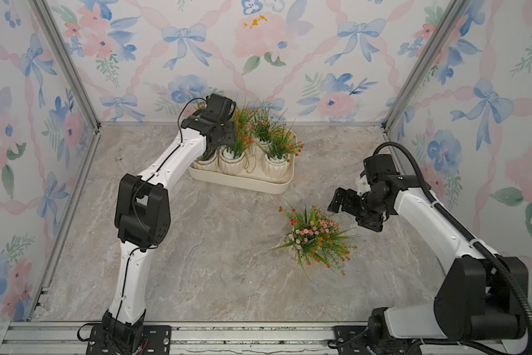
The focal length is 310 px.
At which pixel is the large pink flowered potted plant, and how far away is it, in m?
(316, 238), 0.763 m
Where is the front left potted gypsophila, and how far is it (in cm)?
(282, 141), 98.3 cm
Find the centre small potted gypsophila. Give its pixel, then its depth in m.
(262, 124), 1.036 m
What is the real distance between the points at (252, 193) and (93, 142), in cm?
68.0
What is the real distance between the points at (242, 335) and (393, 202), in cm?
49.0
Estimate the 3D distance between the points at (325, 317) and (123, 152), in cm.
85.0
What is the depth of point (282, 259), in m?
0.90
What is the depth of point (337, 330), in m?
0.77
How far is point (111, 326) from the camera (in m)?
0.66
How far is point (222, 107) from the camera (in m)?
0.77
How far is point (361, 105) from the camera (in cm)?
120.8
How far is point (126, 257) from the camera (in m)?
0.60
